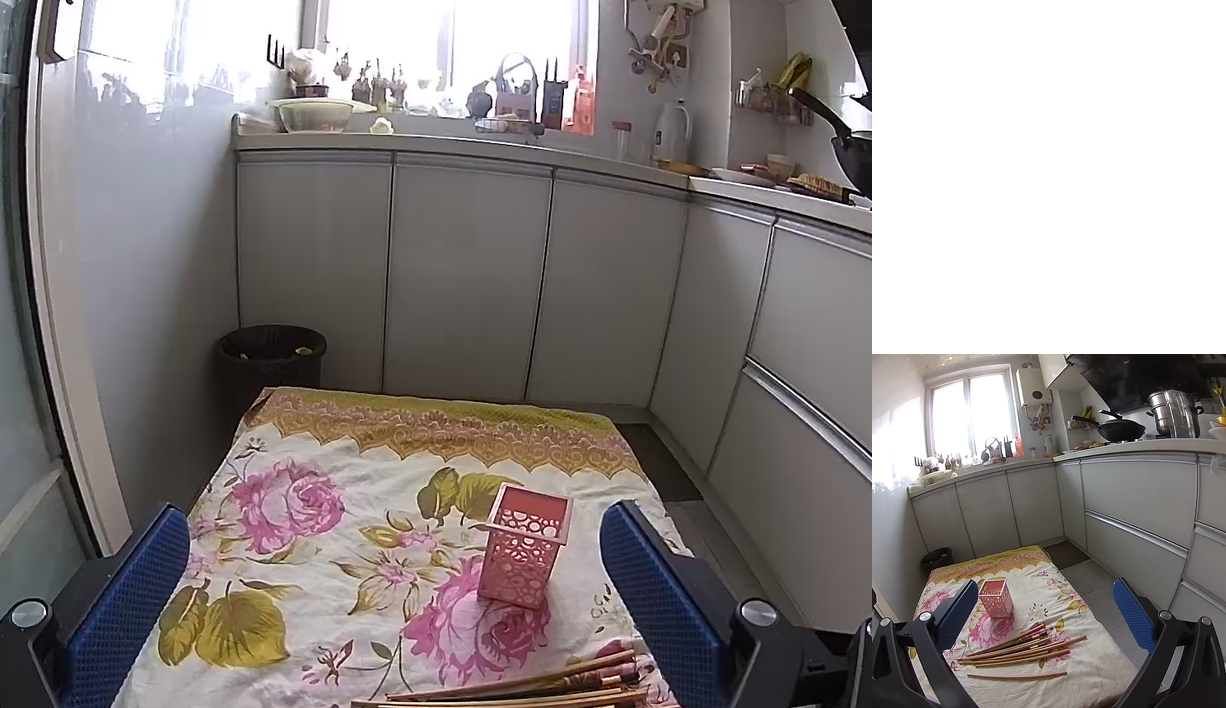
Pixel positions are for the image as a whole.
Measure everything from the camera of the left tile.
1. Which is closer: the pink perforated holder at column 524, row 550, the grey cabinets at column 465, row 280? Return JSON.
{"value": "pink perforated holder"}
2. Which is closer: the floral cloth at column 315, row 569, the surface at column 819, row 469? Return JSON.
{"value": "floral cloth at column 315, row 569"}
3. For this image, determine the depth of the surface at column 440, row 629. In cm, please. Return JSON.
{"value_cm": 44.0}
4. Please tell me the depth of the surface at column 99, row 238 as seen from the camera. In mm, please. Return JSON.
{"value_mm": 604}
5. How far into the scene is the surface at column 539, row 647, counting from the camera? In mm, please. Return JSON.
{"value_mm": 423}
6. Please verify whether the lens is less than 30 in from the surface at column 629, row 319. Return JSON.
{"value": false}
